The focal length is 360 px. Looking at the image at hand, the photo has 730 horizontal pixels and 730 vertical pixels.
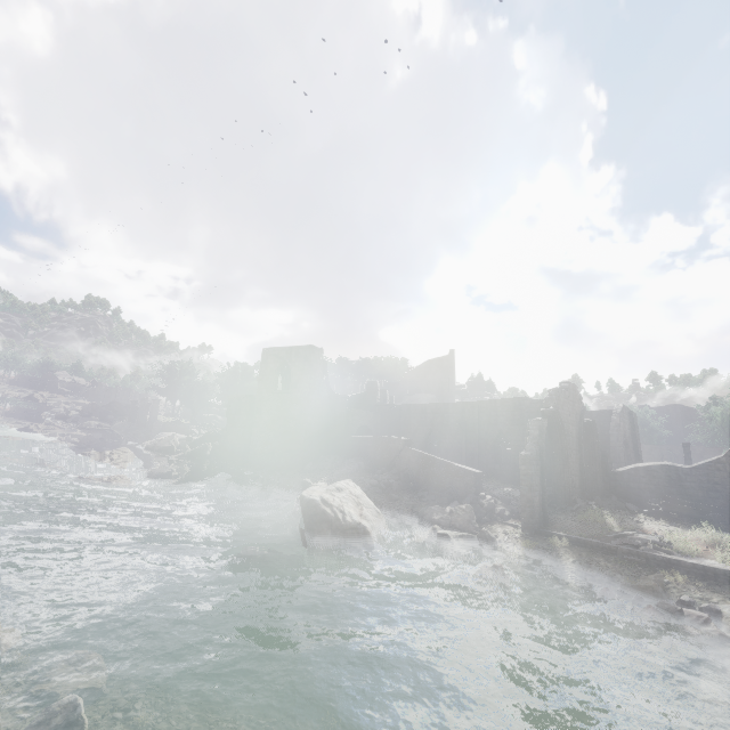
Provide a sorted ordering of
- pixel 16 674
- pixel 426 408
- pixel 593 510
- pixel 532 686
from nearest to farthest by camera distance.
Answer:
1. pixel 16 674
2. pixel 532 686
3. pixel 593 510
4. pixel 426 408

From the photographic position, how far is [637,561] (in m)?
14.6

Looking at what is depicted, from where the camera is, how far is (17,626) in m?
8.60

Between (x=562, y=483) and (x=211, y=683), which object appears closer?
(x=211, y=683)

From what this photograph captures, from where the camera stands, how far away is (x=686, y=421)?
55.3 m

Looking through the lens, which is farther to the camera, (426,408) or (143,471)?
(426,408)

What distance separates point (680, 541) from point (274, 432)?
28.2 meters

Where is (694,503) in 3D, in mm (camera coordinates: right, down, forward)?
(19257, 8110, 21359)

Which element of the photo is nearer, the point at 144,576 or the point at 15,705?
the point at 15,705

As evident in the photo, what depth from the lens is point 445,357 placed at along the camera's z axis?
245 ft

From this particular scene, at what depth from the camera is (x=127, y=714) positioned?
7.22m

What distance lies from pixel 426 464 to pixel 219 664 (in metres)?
17.7

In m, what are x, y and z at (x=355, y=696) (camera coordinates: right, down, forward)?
(-0.23, 7.96, 8.77)

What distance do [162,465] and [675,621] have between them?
127 ft

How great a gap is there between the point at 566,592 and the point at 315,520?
32.7ft

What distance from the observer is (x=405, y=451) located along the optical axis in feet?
88.3

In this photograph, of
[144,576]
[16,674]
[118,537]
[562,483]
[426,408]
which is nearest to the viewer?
[16,674]

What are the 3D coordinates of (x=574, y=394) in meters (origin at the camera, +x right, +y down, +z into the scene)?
(13.85, 1.92, 24.16)

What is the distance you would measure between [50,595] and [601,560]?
779 inches

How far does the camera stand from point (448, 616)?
476 inches

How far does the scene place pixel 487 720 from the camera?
8336 millimetres

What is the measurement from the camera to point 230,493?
27328mm

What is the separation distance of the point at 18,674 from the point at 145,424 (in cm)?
5572
